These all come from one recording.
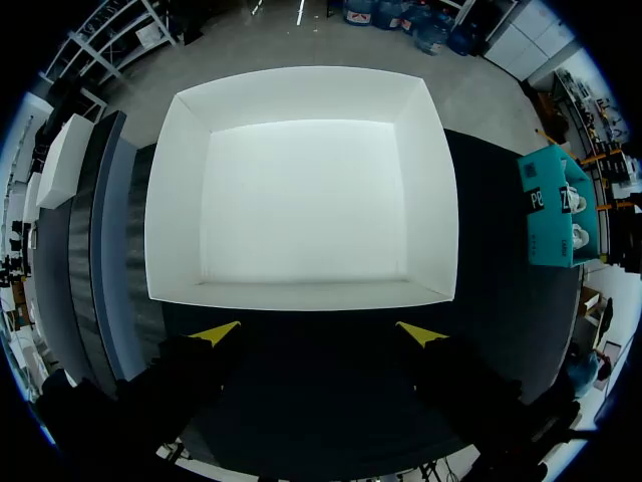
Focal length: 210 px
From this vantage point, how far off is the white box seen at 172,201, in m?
0.256m
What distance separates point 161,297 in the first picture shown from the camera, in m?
0.208m
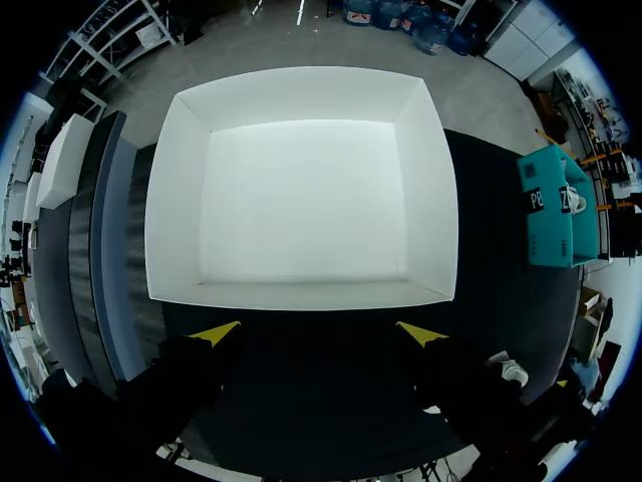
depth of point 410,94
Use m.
0.247m
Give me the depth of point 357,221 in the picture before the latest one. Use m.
0.348m
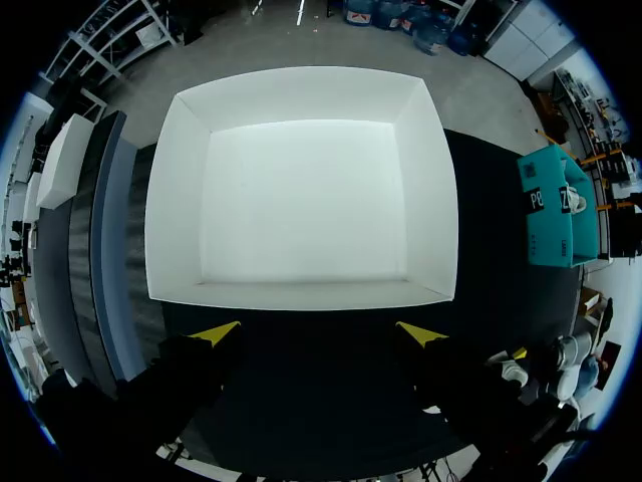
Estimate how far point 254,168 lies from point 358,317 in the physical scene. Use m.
0.318m
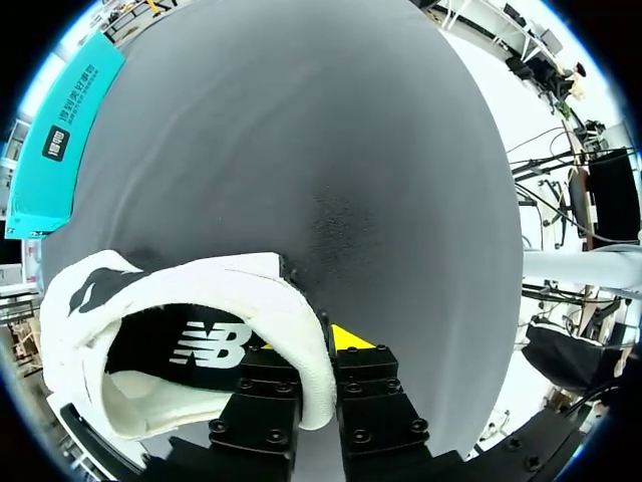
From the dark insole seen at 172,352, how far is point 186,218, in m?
0.124m
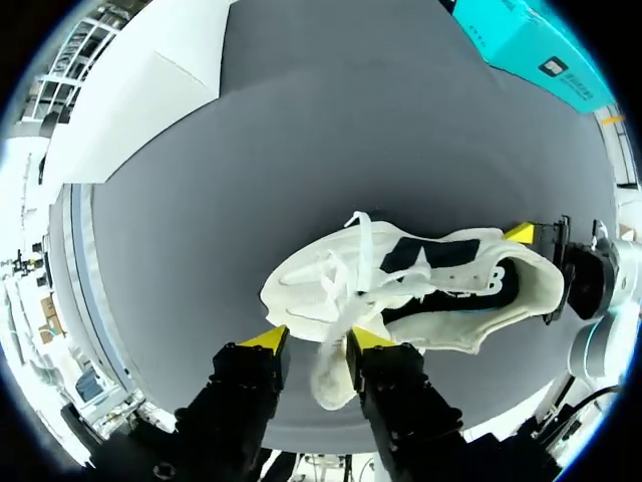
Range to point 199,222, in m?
0.244m
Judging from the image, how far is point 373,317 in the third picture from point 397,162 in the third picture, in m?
0.284m
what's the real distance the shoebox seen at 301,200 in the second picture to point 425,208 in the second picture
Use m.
0.198m
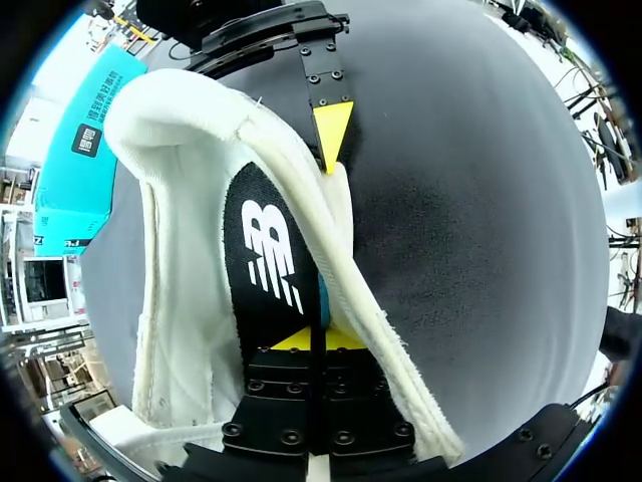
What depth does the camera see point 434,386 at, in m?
0.115m
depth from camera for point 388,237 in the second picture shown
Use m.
0.348m
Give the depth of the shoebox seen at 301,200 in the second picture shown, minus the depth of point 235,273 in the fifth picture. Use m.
0.101m
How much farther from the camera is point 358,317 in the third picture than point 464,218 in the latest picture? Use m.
0.234m
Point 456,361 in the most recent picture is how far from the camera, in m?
0.112m
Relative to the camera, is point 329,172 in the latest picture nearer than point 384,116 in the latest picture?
yep
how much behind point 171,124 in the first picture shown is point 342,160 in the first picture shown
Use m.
0.127m
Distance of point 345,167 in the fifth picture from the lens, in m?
0.208m
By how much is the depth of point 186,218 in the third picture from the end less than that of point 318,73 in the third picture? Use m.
0.053m
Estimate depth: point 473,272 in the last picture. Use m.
0.113m
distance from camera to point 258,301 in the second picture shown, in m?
0.237m
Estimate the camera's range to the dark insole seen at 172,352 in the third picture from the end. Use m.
0.090m
